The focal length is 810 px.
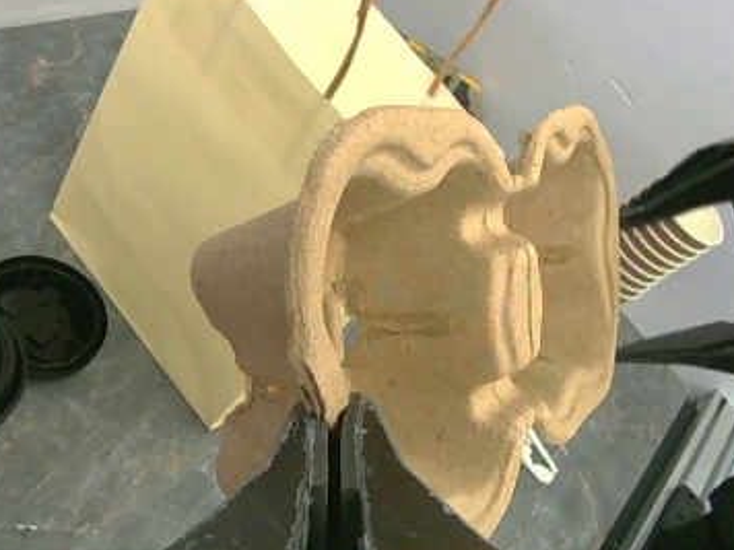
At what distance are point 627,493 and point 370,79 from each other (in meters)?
0.546

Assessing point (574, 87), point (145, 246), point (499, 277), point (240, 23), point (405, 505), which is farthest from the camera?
point (574, 87)

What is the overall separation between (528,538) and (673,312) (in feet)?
1.440

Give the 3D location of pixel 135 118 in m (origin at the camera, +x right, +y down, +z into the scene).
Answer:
(-0.150, -0.101, 0.524)

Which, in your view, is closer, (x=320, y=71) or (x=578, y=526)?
(x=320, y=71)

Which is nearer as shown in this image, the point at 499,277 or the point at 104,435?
the point at 499,277

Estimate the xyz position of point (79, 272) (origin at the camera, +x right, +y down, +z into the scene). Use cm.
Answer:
(-20.6, -0.1, 57.2)

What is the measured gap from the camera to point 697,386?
1032 mm

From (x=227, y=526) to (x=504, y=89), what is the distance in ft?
3.358

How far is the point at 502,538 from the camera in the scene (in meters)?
0.693

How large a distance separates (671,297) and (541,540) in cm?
43.2

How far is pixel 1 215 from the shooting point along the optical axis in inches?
23.66

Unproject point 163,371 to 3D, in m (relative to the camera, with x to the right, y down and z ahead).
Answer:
(-0.153, 0.073, 0.602)

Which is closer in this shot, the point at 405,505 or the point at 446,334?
the point at 405,505

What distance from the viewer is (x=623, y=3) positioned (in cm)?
94.0

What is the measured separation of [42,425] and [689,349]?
0.401 metres

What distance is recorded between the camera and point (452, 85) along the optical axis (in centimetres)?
102.1

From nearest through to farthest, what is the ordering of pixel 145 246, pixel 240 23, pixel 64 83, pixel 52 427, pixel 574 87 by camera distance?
pixel 240 23 → pixel 52 427 → pixel 145 246 → pixel 64 83 → pixel 574 87

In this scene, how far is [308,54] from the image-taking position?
450 millimetres

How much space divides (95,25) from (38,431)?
1.423ft

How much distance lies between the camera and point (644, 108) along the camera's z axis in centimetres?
96.8

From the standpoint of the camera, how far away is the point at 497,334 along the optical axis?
0.205 metres

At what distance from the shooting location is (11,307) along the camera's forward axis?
0.544m
